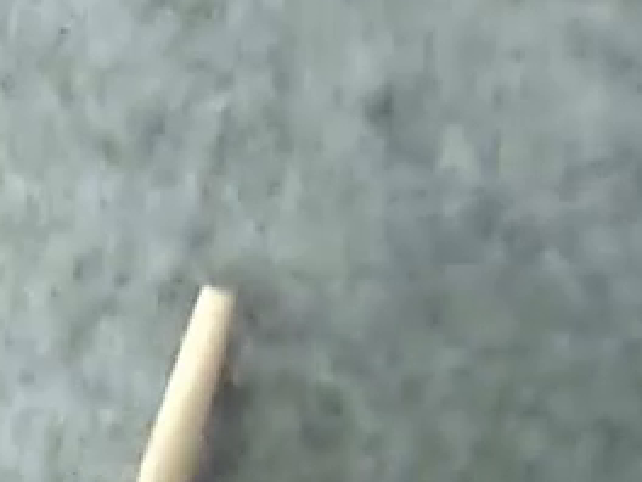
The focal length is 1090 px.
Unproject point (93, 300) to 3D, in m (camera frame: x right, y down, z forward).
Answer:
(-0.029, 0.007, 0.137)

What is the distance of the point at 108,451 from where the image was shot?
134 mm

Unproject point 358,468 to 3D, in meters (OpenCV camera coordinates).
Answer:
(0.004, 0.025, 0.119)

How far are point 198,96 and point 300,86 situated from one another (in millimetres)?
14

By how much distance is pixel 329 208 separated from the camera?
4.90 inches

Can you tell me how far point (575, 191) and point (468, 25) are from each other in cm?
2.1

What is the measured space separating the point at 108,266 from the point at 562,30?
59 mm

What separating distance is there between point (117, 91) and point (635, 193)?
0.064m

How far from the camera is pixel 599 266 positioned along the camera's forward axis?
0.111 m

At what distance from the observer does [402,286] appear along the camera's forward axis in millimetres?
120

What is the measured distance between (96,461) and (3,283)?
2.8cm

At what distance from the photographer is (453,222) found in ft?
0.388

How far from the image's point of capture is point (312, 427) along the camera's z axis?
0.122 metres

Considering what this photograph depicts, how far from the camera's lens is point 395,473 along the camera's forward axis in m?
0.117

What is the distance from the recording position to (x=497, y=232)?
0.116 metres

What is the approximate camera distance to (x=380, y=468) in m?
0.118

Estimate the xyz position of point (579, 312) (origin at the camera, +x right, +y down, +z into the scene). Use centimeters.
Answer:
(2.5, 0.7, 11.2)
